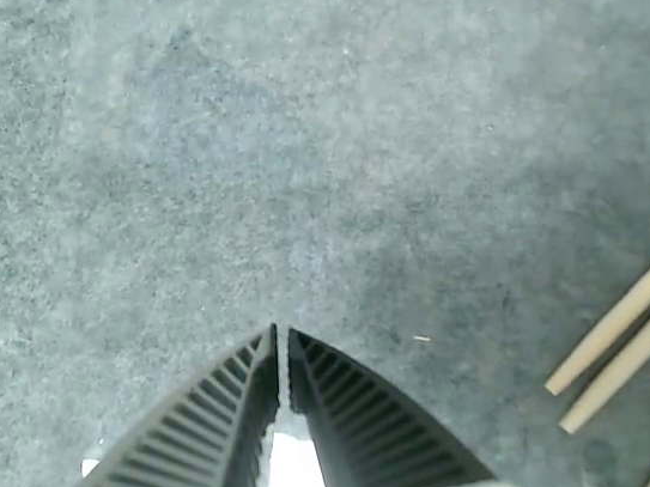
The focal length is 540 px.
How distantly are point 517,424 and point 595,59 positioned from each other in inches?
4.12

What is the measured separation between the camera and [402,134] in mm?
167

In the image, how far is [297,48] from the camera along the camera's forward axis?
0.588ft

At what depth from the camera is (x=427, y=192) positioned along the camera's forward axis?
0.163 m

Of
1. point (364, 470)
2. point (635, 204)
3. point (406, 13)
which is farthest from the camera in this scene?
point (406, 13)

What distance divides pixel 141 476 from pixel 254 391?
0.028 metres

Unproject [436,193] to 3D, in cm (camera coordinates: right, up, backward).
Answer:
(3.3, 1.5, -16.2)

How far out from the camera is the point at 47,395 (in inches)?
7.40

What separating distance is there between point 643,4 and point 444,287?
9.7cm

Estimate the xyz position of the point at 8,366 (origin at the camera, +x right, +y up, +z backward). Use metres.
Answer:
(-0.114, -0.044, -0.194)

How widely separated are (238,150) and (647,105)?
0.397 ft

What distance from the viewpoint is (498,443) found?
14.9 centimetres

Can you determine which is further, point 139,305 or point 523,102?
point 139,305

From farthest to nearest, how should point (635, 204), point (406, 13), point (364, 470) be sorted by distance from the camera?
point (406, 13) → point (635, 204) → point (364, 470)

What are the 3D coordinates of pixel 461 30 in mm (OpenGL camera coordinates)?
(41, 65, -166)

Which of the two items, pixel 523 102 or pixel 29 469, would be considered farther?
pixel 29 469

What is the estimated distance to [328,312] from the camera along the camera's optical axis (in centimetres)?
16.6

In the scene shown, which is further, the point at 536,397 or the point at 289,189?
the point at 289,189

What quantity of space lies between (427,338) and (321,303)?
0.111 ft

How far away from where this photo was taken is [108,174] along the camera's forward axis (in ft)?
0.632

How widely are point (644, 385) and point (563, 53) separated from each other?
94 millimetres

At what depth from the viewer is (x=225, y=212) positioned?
179 mm

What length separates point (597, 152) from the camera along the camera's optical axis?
0.152 m
